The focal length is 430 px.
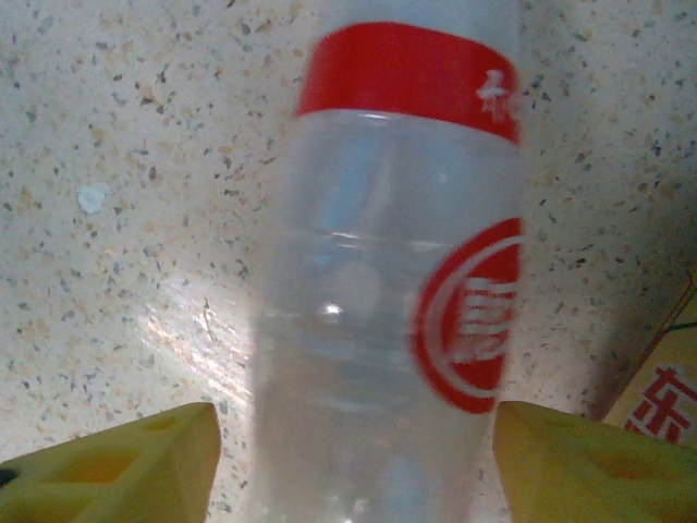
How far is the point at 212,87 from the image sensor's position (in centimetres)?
11.0

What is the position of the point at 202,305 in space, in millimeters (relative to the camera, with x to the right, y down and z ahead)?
(-43, 12, 125)

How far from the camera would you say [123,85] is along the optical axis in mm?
110

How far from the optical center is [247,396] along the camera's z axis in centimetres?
13.2

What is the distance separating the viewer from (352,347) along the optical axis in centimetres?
6.8

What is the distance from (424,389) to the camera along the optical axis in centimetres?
7.0

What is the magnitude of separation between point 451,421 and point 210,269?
79mm

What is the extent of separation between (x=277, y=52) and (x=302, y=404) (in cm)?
8.5

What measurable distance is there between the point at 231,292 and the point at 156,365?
0.035m

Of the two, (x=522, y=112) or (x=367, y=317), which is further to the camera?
(x=522, y=112)

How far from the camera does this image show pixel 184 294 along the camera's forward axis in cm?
12.4

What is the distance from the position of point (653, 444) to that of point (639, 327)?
0.063 m

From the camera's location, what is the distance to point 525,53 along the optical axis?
105 millimetres

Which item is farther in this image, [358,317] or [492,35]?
[492,35]

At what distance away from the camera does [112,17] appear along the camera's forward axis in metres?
0.106

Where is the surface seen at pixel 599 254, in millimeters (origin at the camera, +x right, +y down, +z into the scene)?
(69, -3, 117)

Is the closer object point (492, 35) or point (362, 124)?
point (362, 124)

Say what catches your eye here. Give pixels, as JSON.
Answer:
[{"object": "clear plastic bottle", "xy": [381, 305]}]
